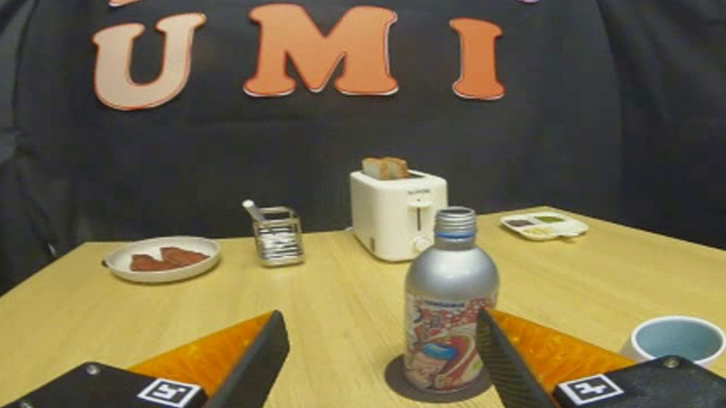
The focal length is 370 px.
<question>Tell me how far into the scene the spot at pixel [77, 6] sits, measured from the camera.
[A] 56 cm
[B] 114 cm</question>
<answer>A</answer>
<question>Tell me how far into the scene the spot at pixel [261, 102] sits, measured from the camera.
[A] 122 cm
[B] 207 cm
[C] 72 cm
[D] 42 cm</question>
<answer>C</answer>
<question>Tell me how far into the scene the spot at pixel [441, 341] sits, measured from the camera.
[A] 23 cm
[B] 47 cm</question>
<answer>A</answer>
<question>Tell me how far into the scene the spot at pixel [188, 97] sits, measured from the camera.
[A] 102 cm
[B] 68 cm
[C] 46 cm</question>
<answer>B</answer>
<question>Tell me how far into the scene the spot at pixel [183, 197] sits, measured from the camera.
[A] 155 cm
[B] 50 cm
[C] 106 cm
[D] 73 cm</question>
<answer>D</answer>
